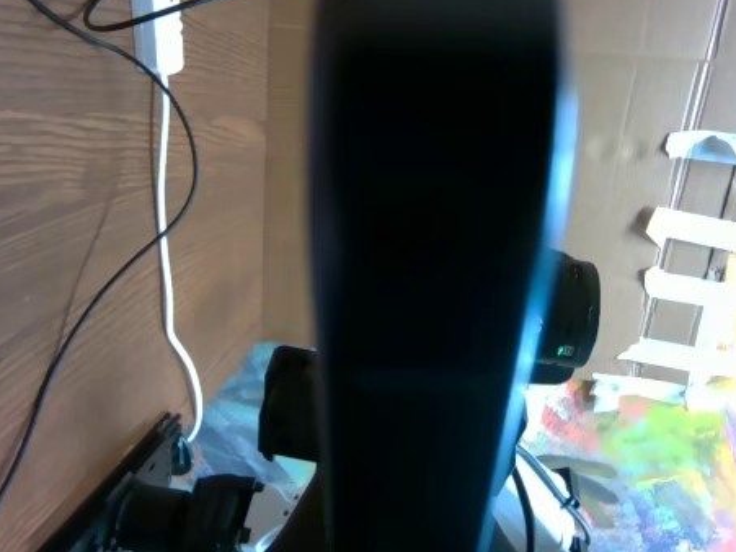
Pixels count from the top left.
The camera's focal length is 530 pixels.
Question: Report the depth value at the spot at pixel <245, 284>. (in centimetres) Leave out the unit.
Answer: 94.9

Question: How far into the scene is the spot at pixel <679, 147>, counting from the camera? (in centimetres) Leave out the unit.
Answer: 92.4

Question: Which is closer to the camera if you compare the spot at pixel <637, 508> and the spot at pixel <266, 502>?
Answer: spot at pixel <266, 502>

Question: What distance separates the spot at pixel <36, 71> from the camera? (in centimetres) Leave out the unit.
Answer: 40.0

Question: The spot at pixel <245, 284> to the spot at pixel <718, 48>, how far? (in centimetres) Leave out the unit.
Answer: 91.0

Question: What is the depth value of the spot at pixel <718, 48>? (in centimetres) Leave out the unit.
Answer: 87.9

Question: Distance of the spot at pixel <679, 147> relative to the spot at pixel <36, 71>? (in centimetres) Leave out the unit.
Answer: 96.2

